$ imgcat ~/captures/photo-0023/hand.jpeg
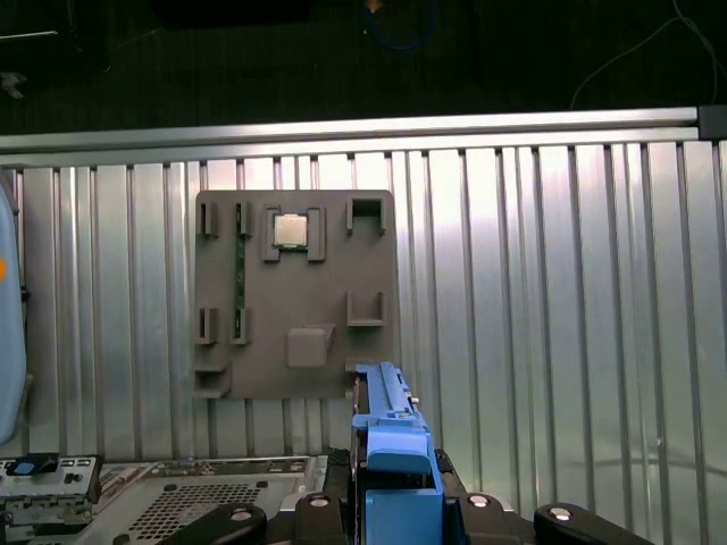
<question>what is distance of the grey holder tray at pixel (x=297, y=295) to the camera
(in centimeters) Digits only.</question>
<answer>46.5</answer>
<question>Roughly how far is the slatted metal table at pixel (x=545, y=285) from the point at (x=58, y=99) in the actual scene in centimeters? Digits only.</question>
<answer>146.8</answer>
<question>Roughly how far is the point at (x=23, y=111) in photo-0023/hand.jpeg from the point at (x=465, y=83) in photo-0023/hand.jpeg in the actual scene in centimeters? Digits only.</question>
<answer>130.0</answer>
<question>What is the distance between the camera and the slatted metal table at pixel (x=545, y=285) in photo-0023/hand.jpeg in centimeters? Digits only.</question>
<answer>47.7</answer>
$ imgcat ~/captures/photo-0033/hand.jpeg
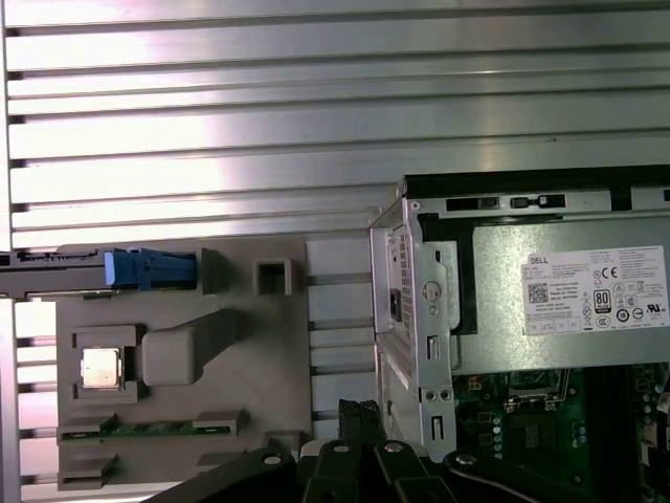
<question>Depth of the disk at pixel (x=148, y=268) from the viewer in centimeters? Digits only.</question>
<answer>23.9</answer>
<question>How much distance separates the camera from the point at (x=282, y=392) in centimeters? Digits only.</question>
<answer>35.9</answer>
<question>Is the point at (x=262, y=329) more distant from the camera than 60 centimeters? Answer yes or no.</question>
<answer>No</answer>
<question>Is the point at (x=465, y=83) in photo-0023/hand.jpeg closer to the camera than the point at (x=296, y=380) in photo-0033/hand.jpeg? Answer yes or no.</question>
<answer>No</answer>
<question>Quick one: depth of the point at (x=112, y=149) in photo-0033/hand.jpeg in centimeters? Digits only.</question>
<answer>36.8</answer>
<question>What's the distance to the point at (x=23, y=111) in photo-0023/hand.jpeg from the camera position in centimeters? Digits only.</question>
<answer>130.1</answer>
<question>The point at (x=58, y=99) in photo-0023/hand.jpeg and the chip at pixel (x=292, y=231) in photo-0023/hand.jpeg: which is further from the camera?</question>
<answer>point at (x=58, y=99) in photo-0023/hand.jpeg</answer>
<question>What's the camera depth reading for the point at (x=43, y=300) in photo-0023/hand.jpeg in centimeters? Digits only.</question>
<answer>47.3</answer>
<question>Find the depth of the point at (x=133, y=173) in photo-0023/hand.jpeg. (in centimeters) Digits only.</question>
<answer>47.9</answer>
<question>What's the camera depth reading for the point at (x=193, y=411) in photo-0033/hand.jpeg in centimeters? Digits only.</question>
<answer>35.6</answer>
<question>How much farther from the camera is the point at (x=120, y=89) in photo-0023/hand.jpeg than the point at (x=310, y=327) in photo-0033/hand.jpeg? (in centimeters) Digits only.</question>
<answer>94.0</answer>
